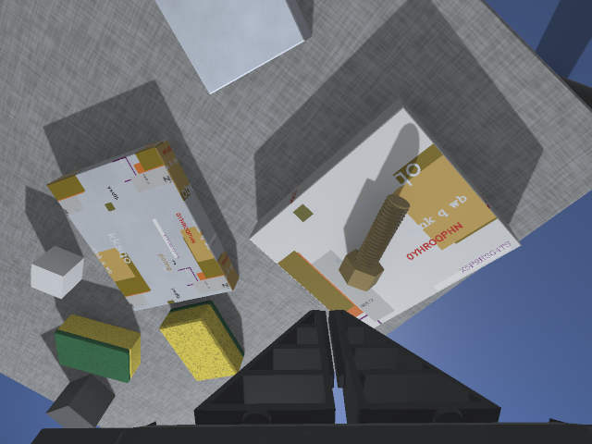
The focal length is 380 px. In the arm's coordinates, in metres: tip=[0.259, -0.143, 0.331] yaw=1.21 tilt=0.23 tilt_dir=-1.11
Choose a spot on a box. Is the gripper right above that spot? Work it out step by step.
Box: pixel (351, 204)
Where the gripper would land: (350, 121)
Error right in the picture ~ 0.006 m
Error up in the picture ~ -0.061 m
Picture right, in the arm's axes = (cos(yaw), sin(yaw)) = (cos(1.21), sin(1.21)) = (0.353, 0.936)
Picture up, in the arm's axes = (-sin(yaw), cos(yaw)) = (-0.936, 0.353)
Move = error right * picture right + error up * picture up = 0.006 * (0.353, 0.936) + (-0.061) * (-0.936, 0.353) = (0.059, -0.016) m
New position = tip + move = (0.259, -0.143) + (0.059, -0.016) = (0.318, -0.159) m
Length of the move = sqrt(0.059**2 + (-0.016)**2) = 0.061 m
Lined up (within 0.02 m)? 0.061 >= 0.02, so no
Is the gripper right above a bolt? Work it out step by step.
Bolt: pixel (380, 234)
Where the gripper would land: (350, 121)
Error right in the picture ~ 0.031 m
Error up in the picture ~ -0.074 m
Picture right, in the arm's axes = (cos(yaw), sin(yaw)) = (cos(1.21), sin(1.21)) = (0.353, 0.936)
Picture up, in the arm's axes = (-sin(yaw), cos(yaw)) = (-0.936, 0.353)
Move = error right * picture right + error up * picture up = 0.031 * (0.353, 0.936) + (-0.074) * (-0.936, 0.353) = (0.080, 0.003) m
New position = tip + move = (0.259, -0.143) + (0.080, 0.003) = (0.339, -0.140) m
Length of the move = sqrt(0.080**2 + 0.003**2) = 0.080 m
Lined up (within 0.02 m)? 0.080 >= 0.02, so no
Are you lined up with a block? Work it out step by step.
Block: pixel (56, 272)
Where the gripper would land: (350, 121)
Error right in the picture ~ -0.306 m
Error up in the picture ~ -0.168 m
Picture right, in the arm's axes = (cos(yaw), sin(yaw)) = (cos(1.21), sin(1.21)) = (0.353, 0.936)
Picture up, in the arm's axes = (-sin(yaw), cos(yaw)) = (-0.936, 0.353)
Move = error right * picture right + error up * picture up = -0.306 * (0.353, 0.936) + (-0.168) * (-0.936, 0.353) = (0.049, -0.346) m
New position = tip + move = (0.259, -0.143) + (0.049, -0.346) = (0.308, -0.489) m
Length of the move = sqrt(0.049**2 + (-0.346)**2) = 0.349 m
Lined up (within 0.02 m)? 0.349 >= 0.02, so no
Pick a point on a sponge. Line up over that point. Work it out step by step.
Sponge: pixel (203, 340)
Where the gripper would land: (350, 121)
Error right in the picture ~ -0.150 m
Error up in the picture ~ -0.248 m
Picture right, in the arm's axes = (cos(yaw), sin(yaw)) = (cos(1.21), sin(1.21)) = (0.353, 0.936)
Picture up, in the arm's axes = (-sin(yaw), cos(yaw)) = (-0.936, 0.353)
Move = error right * picture right + error up * picture up = -0.150 * (0.353, 0.936) + (-0.248) * (-0.936, 0.353) = (0.179, -0.228) m
New position = tip + move = (0.259, -0.143) + (0.179, -0.228) = (0.438, -0.371) m
Length of the move = sqrt(0.179**2 + (-0.228)**2) = 0.290 m
Already lined up (within 0.02 m)? 0.290 >= 0.02, so no
